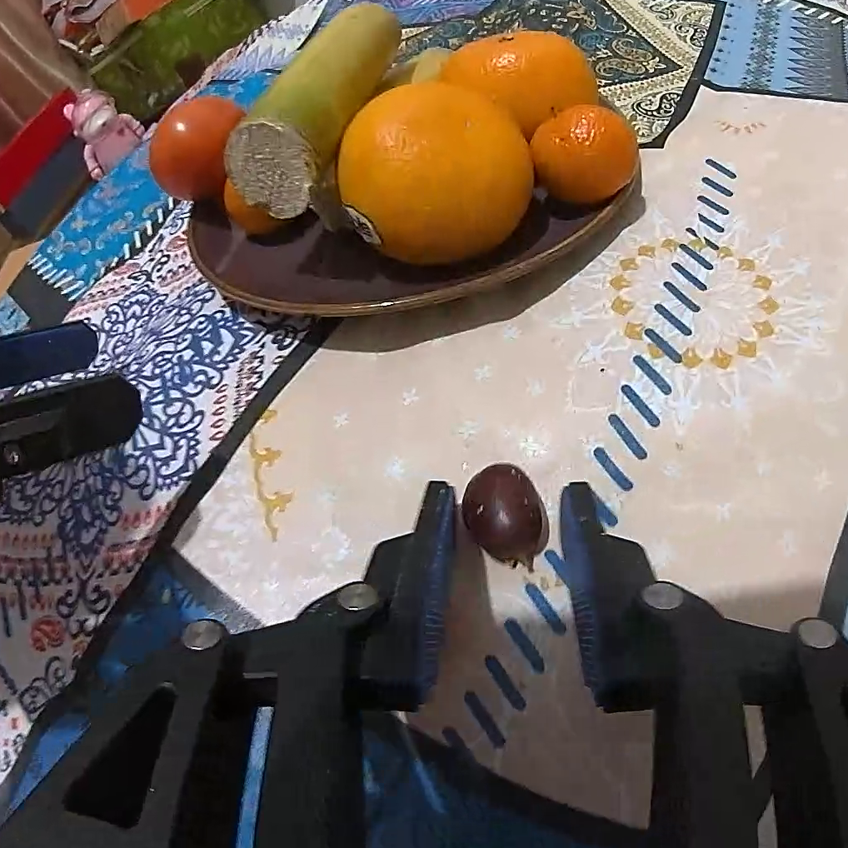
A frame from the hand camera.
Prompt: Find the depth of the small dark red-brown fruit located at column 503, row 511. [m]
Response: about 0.117 metres

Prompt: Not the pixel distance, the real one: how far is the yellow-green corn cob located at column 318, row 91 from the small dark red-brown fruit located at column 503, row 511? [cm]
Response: about 13.4 centimetres

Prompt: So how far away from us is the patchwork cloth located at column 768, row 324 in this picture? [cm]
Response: about 13.9 centimetres

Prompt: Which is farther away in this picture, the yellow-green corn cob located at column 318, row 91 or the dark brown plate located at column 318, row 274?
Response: the dark brown plate

